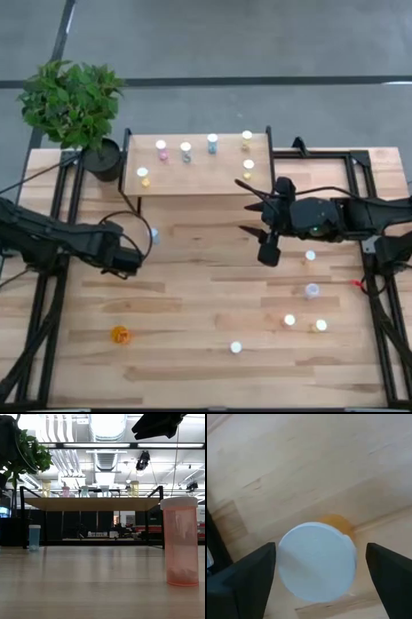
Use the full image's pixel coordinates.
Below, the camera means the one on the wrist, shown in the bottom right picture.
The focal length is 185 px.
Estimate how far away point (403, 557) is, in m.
0.084
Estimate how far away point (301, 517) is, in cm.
16.9
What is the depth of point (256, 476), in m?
0.176
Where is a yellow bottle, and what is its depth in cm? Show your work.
Position in the image: (317, 560)
Opposite edges: (312, 521), (322, 602)
Size in pixels = sqrt((322 - 312)**2 + (602 - 521)**2) = 82 px
True size ~ 4.4 cm
Distance from the camera = focal length * true size / size in pixels = 185 * 4.4 / 82 = 9.9 cm
